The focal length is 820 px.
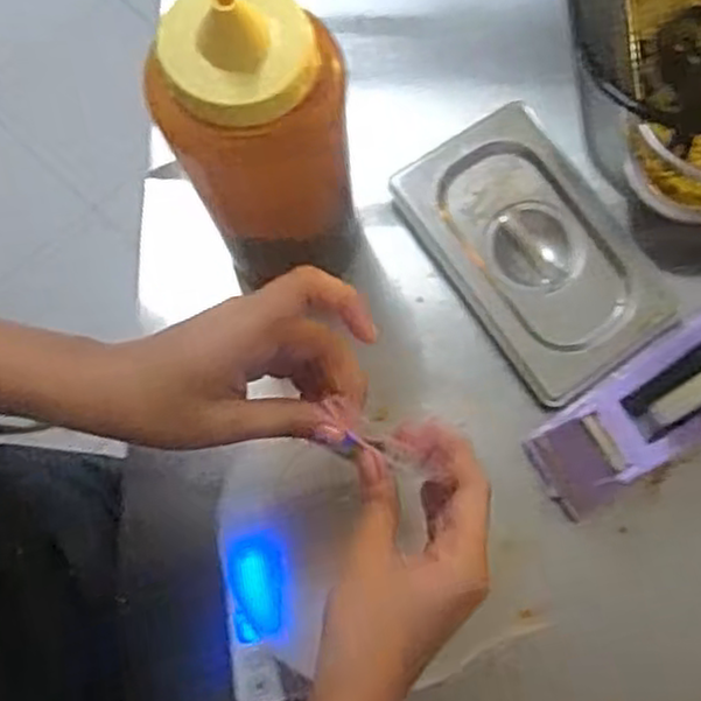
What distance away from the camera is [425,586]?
34.6 centimetres

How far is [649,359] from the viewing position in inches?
17.44

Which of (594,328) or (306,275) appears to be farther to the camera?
(594,328)

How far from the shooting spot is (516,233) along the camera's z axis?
507 mm

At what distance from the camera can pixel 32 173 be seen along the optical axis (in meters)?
1.631

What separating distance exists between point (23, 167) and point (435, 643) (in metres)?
1.510

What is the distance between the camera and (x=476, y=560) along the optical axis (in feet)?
1.136

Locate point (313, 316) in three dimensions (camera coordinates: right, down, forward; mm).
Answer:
(-13, -16, 351)

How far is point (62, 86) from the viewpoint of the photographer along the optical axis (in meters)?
1.665

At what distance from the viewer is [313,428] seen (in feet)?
1.191

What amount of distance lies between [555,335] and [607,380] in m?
0.051

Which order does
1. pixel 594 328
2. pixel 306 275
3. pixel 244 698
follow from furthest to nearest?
pixel 594 328
pixel 244 698
pixel 306 275

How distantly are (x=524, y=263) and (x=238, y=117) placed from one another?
239 millimetres

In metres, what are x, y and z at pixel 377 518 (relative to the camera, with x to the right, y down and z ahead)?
(0.015, 0.070, 0.365)

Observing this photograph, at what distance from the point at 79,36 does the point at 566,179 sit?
1.381m

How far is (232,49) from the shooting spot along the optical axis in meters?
0.309

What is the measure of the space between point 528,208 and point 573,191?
31 mm

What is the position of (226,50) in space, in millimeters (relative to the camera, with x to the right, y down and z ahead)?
(-44, -113, 310)

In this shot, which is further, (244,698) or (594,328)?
(594,328)

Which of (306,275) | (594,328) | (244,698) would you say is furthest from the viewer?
(594,328)

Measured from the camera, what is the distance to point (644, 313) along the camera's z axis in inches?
19.19

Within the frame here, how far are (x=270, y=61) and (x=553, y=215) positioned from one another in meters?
0.253
